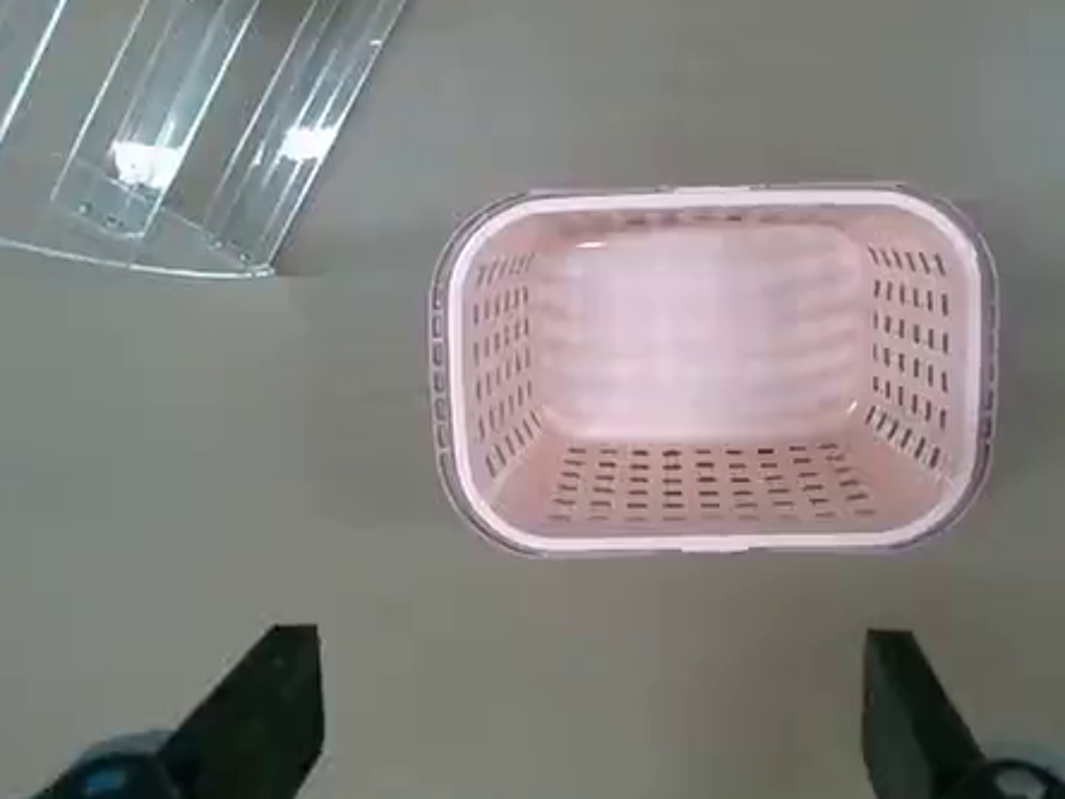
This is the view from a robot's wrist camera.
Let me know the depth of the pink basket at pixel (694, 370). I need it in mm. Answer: That's 667 mm.
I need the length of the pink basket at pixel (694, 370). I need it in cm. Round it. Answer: I'd guess 30 cm.
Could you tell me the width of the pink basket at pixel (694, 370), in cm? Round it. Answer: That'd be about 20 cm.
